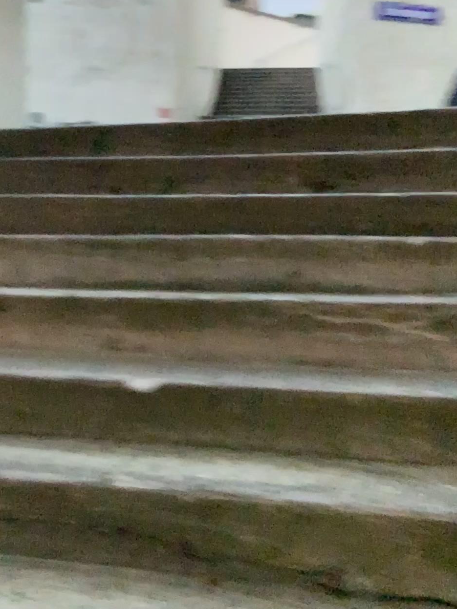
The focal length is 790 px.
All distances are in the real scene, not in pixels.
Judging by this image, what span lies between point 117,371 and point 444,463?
2.35ft

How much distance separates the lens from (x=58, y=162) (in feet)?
10.00

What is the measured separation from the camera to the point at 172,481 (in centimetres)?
143

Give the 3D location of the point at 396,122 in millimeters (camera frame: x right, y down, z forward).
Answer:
(589, -640, 2816)

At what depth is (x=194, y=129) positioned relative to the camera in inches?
120

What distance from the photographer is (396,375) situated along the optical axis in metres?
1.73

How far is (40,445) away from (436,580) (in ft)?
2.67

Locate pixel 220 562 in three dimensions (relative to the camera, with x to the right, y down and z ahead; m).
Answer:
(-0.01, 0.45, 1.35)

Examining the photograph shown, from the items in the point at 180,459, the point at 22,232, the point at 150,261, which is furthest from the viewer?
the point at 22,232

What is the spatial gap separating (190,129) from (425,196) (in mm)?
983

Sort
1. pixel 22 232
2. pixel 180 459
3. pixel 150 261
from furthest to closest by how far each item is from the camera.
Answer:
pixel 22 232
pixel 150 261
pixel 180 459

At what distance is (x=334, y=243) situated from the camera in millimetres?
2334

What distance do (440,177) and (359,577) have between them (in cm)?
169

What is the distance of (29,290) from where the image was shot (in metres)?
2.07

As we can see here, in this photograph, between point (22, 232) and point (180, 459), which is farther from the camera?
point (22, 232)

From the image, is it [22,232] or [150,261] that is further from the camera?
[22,232]

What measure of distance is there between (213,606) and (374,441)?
1.72 ft

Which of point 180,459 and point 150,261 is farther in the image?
point 150,261

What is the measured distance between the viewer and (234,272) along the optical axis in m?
2.19

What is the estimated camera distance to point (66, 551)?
1.41 meters

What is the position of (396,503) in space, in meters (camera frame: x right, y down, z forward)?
(0.29, 0.34, 1.35)

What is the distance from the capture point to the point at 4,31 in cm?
361

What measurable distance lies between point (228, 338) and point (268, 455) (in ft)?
1.43
